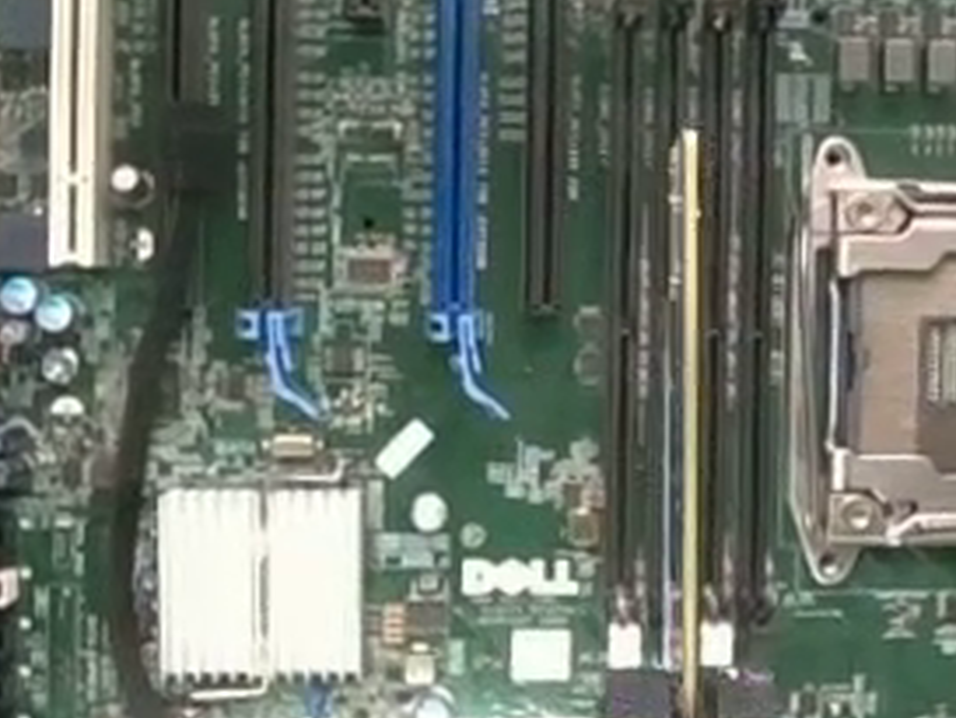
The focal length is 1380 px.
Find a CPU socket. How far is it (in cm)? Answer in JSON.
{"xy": [950, 306], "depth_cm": 32.0}
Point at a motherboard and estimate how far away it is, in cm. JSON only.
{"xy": [733, 229], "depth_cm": 31.7}
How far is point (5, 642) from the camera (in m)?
0.307
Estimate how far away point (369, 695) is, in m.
0.314
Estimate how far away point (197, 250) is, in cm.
30.9
